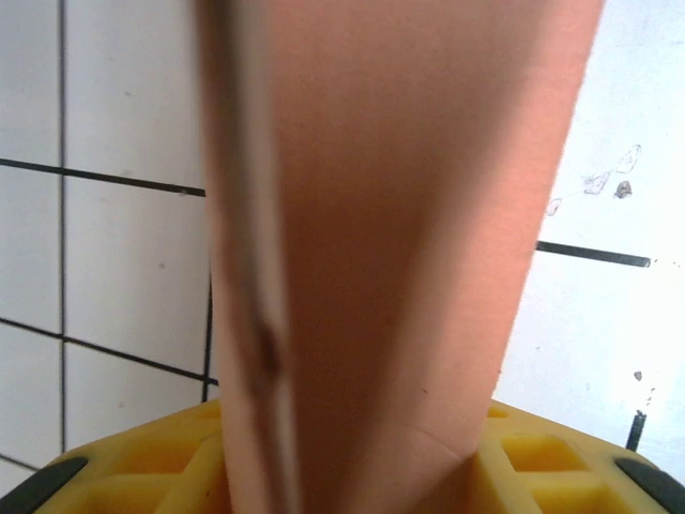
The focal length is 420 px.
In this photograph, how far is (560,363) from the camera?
0.17 m

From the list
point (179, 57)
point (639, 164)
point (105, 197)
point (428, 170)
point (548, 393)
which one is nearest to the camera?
point (428, 170)

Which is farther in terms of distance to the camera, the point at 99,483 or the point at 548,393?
the point at 548,393

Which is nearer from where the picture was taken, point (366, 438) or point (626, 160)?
point (366, 438)

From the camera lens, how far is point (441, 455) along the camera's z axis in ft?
0.22

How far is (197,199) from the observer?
213 mm

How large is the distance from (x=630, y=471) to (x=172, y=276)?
21.2 centimetres

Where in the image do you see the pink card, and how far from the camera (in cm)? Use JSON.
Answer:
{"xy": [407, 213], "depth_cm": 5.4}

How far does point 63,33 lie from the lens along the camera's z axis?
22.1 cm

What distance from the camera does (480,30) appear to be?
4.9 cm

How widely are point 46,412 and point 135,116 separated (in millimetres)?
198

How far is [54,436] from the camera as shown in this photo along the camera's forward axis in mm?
271

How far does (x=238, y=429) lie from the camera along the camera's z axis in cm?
6.5

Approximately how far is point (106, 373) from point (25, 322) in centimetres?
6.6

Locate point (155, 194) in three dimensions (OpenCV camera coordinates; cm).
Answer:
(-9.6, -3.4, 22.0)

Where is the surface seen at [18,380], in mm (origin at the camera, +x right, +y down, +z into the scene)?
(-209, 79, 272)

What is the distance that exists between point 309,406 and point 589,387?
0.16 metres

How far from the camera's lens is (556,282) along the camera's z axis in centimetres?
17.1
